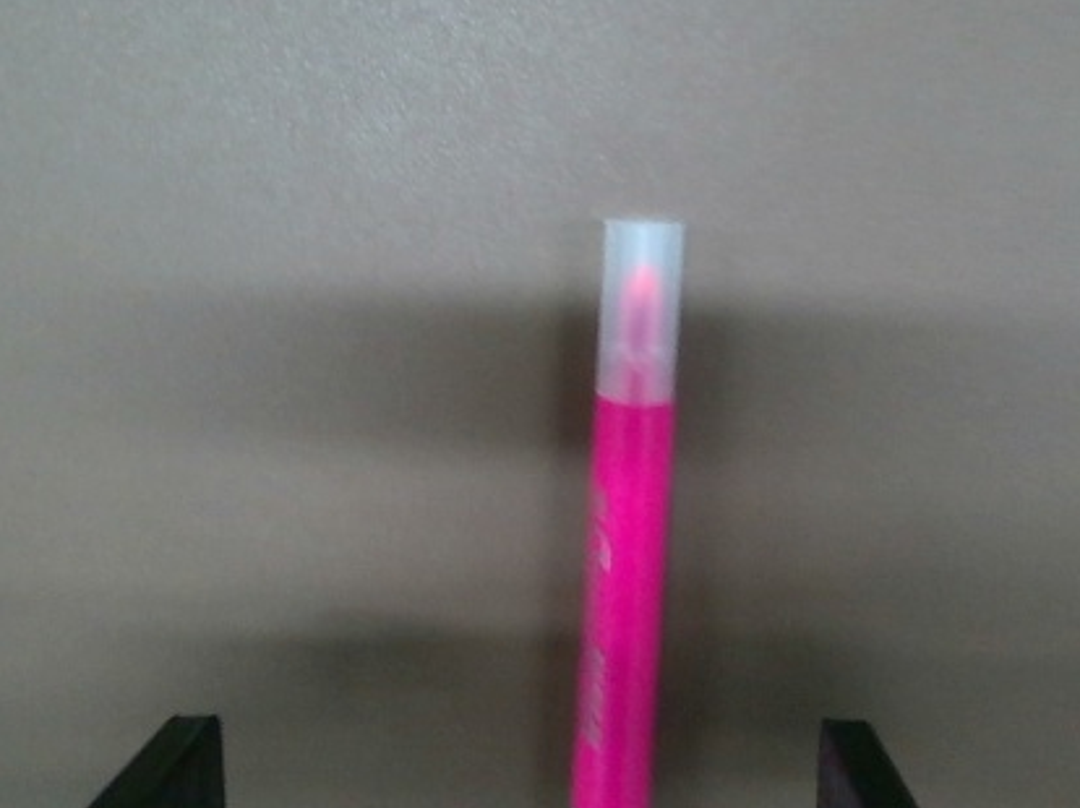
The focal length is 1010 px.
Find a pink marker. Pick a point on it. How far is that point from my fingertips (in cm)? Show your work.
Where the fingertips would meet: pixel (523, 742), depth ~ 16.4 cm
Pink marker: pixel (627, 572), depth ~ 20.3 cm
Ahead = object depth - fingertip depth = 20.3 - 16.4 = 3.9 cm
Right of the fingertips ~ 1.8 cm
Down from the fingertips ~ -2.0 cm
Total distance = sqrt(ahead**2 + right**2 + down**2) = sqrt(3.9**2 + 1.8**2 + (-2.0)**2) = 4.7 cm
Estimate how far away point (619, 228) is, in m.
0.20
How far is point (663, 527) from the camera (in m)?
0.21
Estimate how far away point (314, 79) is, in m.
0.19
